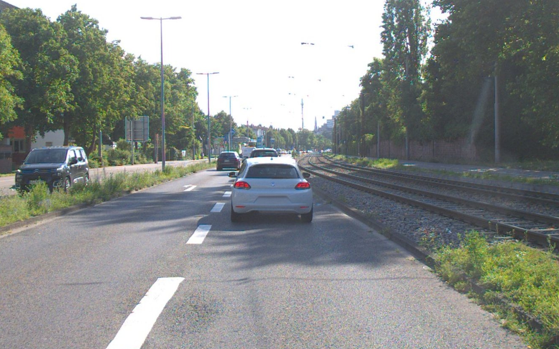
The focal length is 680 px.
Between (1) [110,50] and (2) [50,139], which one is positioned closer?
(1) [110,50]

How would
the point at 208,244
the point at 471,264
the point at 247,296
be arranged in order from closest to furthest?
1. the point at 247,296
2. the point at 471,264
3. the point at 208,244

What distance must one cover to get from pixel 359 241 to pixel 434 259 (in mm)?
2546

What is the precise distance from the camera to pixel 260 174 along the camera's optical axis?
14.2m

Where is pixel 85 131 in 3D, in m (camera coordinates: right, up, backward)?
(-20.02, 4.28, -70.39)

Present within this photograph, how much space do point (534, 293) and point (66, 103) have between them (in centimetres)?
5363

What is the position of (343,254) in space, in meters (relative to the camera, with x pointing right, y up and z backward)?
(0.97, -1.16, -10.41)

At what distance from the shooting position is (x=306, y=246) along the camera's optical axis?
441 inches

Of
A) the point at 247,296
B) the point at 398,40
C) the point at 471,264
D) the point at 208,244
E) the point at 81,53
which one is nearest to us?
the point at 247,296

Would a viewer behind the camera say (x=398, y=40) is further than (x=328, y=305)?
Yes

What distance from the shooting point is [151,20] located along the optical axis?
126ft

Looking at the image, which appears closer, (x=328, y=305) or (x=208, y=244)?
(x=328, y=305)

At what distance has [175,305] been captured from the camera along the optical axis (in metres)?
6.86

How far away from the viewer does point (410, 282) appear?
8.04 m

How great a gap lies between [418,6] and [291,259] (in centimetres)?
6601

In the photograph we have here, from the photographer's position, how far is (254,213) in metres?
13.9

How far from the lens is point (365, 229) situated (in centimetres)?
1368

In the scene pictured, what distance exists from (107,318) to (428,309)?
3.10 meters

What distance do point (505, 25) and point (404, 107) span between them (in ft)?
124

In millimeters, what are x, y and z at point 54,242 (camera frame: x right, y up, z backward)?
(-3945, -1130, -12059)

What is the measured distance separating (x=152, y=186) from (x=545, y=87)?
1959 centimetres

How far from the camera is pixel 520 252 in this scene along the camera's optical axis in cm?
840

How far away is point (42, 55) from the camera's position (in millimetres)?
54351
